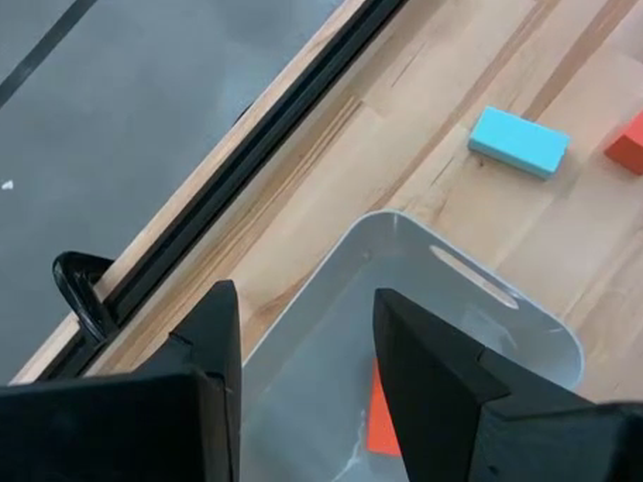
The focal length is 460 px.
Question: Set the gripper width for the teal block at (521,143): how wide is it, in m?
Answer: 0.033m.

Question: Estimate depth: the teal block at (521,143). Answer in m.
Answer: 0.316m.

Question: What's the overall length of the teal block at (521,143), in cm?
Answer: 6.1cm.

